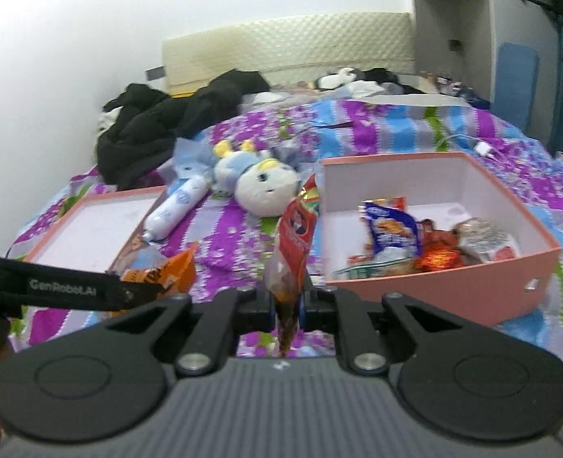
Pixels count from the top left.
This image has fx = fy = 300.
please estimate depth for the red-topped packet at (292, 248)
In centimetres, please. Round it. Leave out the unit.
11
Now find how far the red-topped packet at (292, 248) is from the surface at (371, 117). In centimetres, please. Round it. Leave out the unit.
85
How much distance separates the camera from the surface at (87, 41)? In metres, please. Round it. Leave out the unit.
1.46
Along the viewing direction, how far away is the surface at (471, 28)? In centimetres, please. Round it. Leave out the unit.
145
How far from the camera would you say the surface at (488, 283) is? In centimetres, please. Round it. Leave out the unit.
28
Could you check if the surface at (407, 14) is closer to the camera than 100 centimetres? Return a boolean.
False
